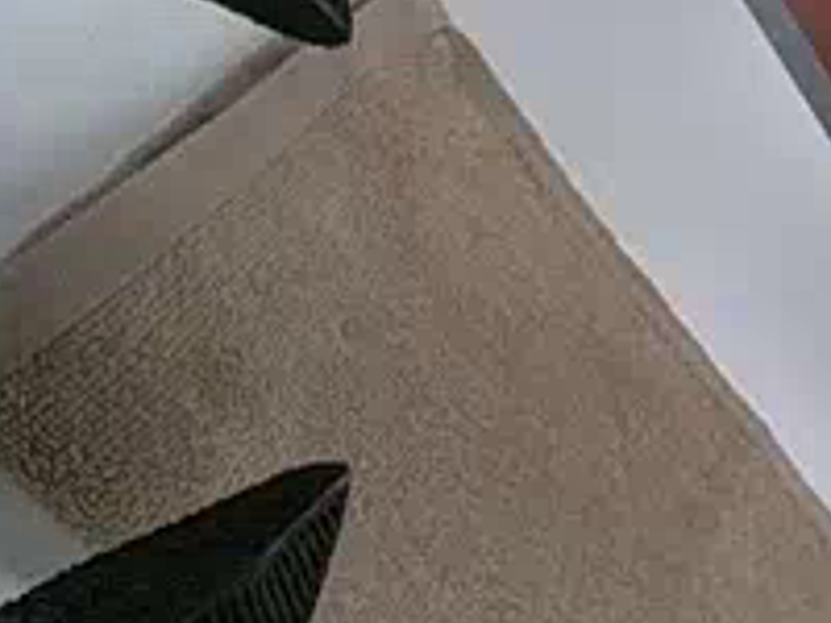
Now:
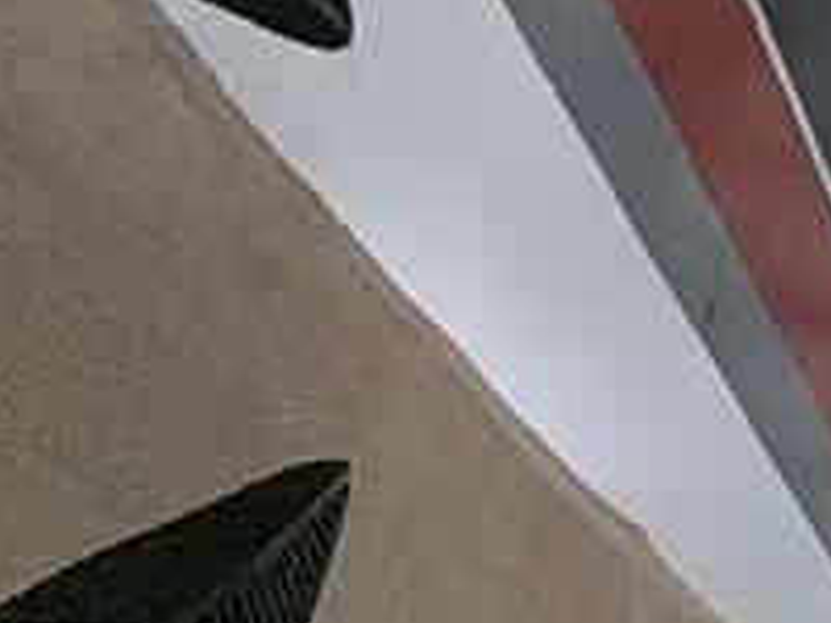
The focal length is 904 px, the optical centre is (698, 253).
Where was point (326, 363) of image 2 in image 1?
[663, 474]
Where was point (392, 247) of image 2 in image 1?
[712, 344]
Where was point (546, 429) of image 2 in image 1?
out of view
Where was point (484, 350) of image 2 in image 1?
[801, 447]
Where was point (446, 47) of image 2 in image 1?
[743, 130]
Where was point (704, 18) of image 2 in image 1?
out of view
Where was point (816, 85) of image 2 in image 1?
out of view
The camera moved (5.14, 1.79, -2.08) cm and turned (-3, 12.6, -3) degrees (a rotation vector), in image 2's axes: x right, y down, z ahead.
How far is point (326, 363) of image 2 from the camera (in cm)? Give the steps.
Same point in image 1: (663, 474)
Lens distortion: small
Without the rotation = (663, 474) rotated by (3, -12.6, 3) degrees = (450, 424)
Disparity in x = 450 - 326 = 124 px
Pixels from centre = 450 - 698 = -248 px
Depth = (focal length * move right - pixels from centre * move ahead) / disparity = (904 * 5.14 - (-248) * (-2.08)) / 124 = (4646.56 - 515.84) / 124 = 4130.72 / 124 = 33.3 cm
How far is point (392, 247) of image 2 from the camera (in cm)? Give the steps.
Same point in image 1: (712, 344)
Lens distortion: small
Without the rotation = (712, 344) rotated by (3, -12.6, 3) degrees = (507, 293)
Disparity in x = 507 - 392 = 115 px
Pixels from centre = 507 - 698 = -191 px
Depth = (focal length * move right - pixels from centre * move ahead) / disparity = (904 * 5.14 - (-191) * (-2.08)) / 115 = (4646.56 - 397.28) / 115 = 4249.28 / 115 = 37.0 cm
